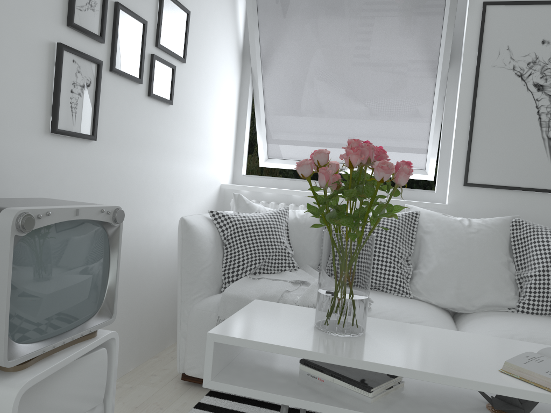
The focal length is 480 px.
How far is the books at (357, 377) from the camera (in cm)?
146.8
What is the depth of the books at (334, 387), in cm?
146.2
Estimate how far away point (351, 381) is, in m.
1.458
